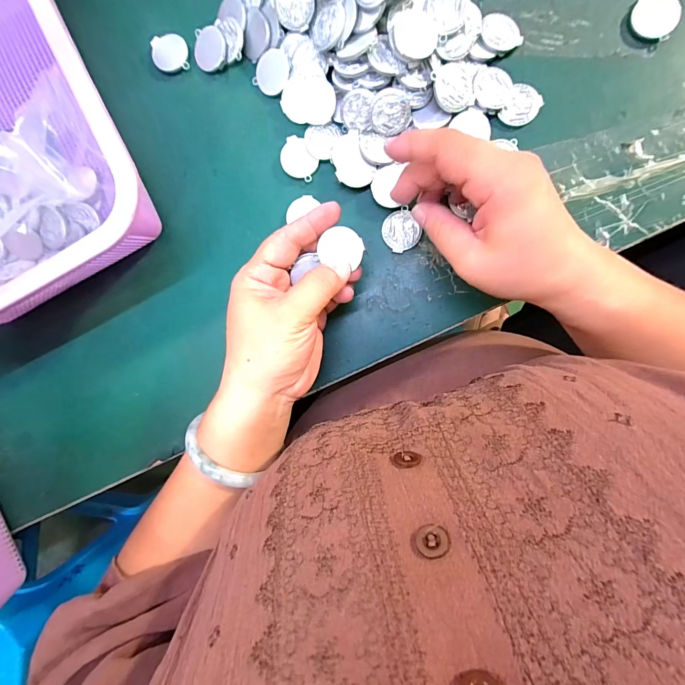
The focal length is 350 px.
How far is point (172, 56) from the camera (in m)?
0.281
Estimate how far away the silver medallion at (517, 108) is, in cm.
25.4
